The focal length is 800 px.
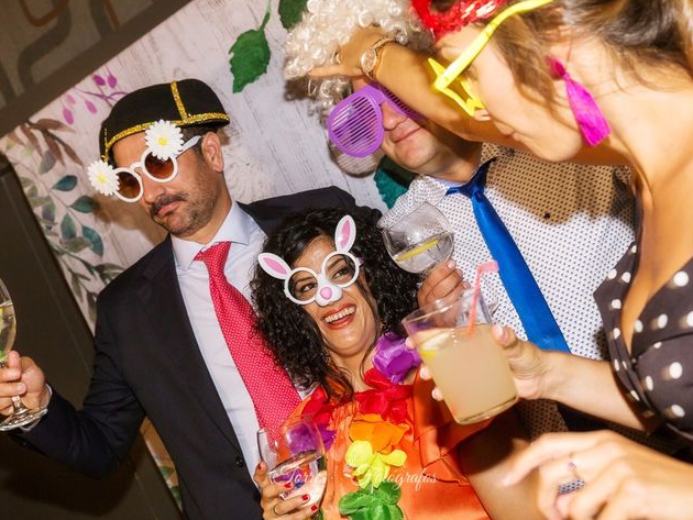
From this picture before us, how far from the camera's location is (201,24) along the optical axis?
2974 mm

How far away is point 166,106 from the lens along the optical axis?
282cm

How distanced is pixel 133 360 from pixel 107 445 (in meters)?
0.38

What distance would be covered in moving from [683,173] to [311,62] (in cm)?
145

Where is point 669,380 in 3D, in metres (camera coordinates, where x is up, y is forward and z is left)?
(-0.18, 1.20, -0.48)

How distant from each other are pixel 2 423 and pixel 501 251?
149cm

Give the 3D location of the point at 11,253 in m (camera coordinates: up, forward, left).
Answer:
(0.03, 3.63, 1.52)

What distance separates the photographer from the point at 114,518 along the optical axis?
3.79 meters

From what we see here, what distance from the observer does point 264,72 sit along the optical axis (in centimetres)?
291

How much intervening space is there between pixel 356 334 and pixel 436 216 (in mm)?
425

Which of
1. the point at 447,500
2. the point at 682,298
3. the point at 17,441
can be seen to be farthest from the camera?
the point at 17,441

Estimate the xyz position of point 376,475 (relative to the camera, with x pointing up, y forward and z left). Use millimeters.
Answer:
(-547, 2025, -77)

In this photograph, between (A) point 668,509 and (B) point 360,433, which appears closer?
(A) point 668,509

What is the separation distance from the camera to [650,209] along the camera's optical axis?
139cm

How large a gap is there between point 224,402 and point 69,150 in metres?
1.36

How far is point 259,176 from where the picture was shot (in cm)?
307

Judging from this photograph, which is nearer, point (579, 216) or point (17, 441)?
point (579, 216)

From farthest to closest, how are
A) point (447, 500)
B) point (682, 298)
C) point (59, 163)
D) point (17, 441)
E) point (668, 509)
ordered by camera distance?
point (59, 163), point (17, 441), point (447, 500), point (682, 298), point (668, 509)

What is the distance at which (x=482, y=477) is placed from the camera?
1.91 m

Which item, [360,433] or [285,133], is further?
[285,133]

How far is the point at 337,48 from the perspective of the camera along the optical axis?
2.42m

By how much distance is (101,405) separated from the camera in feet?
9.63

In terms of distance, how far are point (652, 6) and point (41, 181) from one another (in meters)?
2.89
